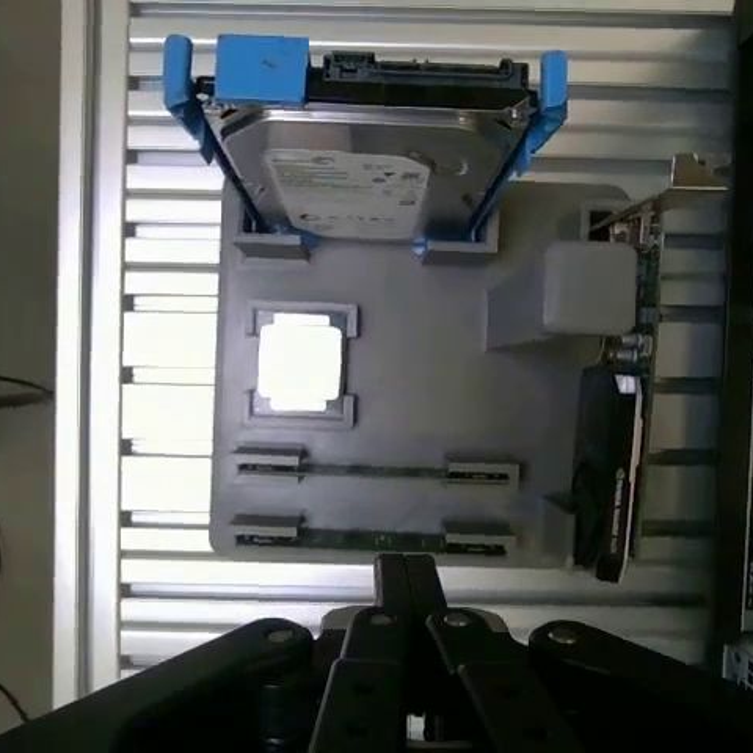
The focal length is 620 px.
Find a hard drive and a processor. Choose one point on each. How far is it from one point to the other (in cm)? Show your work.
Hard drive: at (369, 171), depth ≈ 22.2 cm
Processor: at (301, 361), depth ≈ 31.5 cm
Offset across the image ≈ 7.3 cm
Depth offset = 31.5 − 22.2 = 9.3 cm
Distance = √(offset across the image² + depth offset²) = √(7.3² + 9.3²) = 11.8 cm
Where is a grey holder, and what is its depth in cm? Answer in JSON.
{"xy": [407, 345], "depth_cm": 32.7}
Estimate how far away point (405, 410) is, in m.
0.327
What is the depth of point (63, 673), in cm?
33.9
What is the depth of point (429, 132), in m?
0.189
